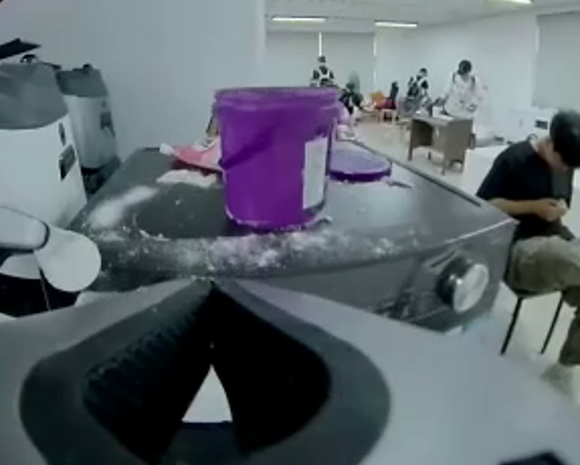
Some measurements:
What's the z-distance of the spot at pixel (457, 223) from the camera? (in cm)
Estimated at 40.5 cm.
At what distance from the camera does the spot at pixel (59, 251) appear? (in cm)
Around 19.9 cm.
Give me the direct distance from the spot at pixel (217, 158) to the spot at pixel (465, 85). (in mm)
They're about 4771 mm apart.
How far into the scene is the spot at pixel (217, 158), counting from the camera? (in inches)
21.7 in or so.
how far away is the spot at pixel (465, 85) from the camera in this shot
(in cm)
Estimated at 397.8 cm.
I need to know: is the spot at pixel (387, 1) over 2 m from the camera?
yep
